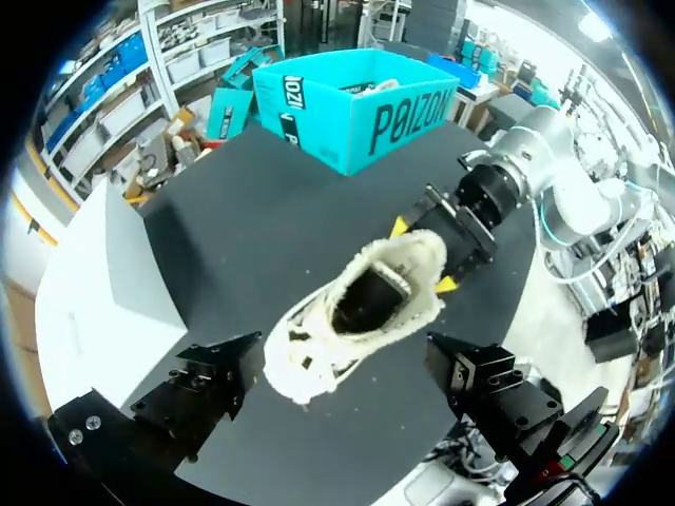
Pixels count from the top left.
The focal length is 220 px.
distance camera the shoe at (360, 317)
0.210 metres
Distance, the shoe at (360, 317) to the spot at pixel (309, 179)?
0.262 metres
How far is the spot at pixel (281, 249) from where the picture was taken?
0.308 metres
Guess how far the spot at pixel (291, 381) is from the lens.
0.193 metres
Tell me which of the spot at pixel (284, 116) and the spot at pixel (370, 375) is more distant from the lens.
the spot at pixel (284, 116)
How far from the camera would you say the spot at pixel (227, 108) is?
1.101 metres
